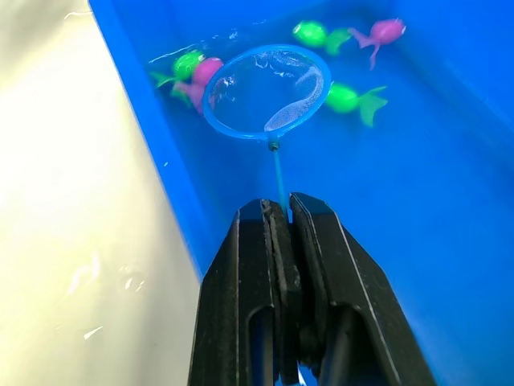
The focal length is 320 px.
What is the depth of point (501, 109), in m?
0.184
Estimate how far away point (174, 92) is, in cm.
20.7
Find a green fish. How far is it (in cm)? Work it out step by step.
Pixel: (309, 32)
Edge pixels: (293, 31), (343, 42)
Size in pixels = √((343 − 293)² + (42 − 31)²) = 51 px
Real size ≈ 3.6 cm
Depth = focal length × real size / size in pixels = 320 × 3.6 / 51 = 22.6 cm
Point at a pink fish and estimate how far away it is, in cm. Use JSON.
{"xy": [386, 31], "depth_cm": 20.9}
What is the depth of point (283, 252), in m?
0.067
